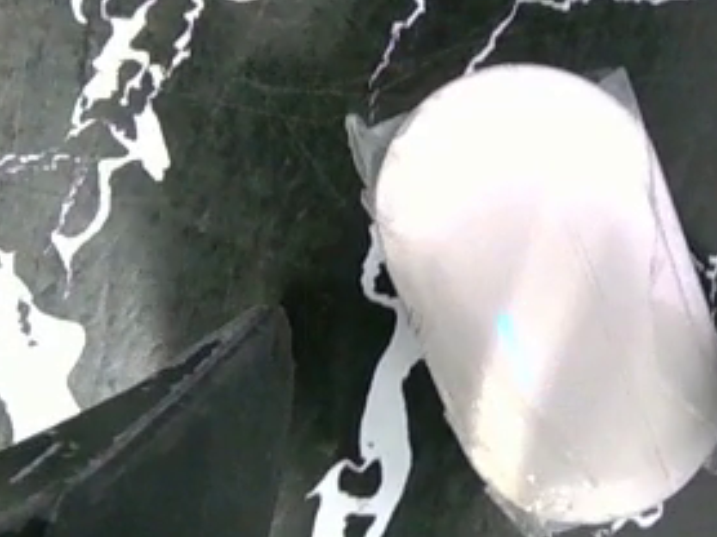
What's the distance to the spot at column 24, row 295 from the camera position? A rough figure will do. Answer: It's about 6 inches away.
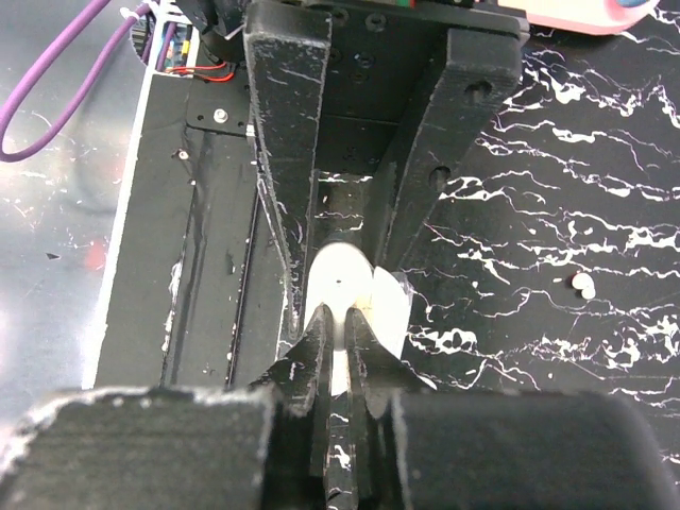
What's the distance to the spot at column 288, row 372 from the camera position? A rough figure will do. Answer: It's about 3 inches away.
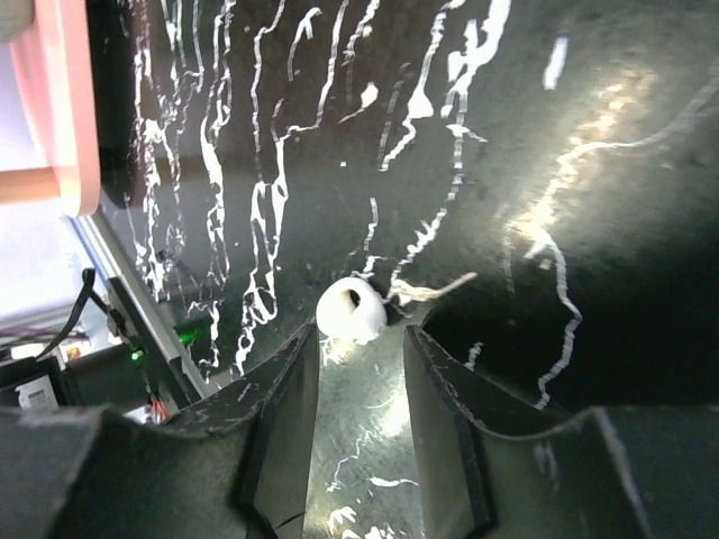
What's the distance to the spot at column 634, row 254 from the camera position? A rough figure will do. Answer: It's about 4 inches away.
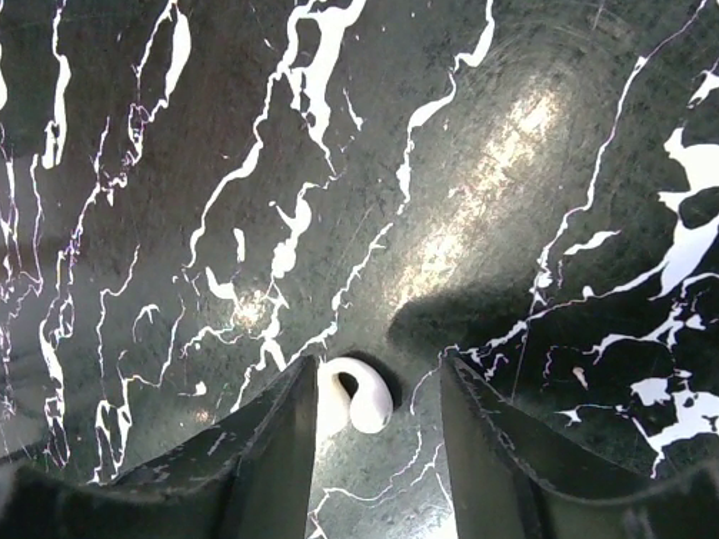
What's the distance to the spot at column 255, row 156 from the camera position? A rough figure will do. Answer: It's about 7 inches away.
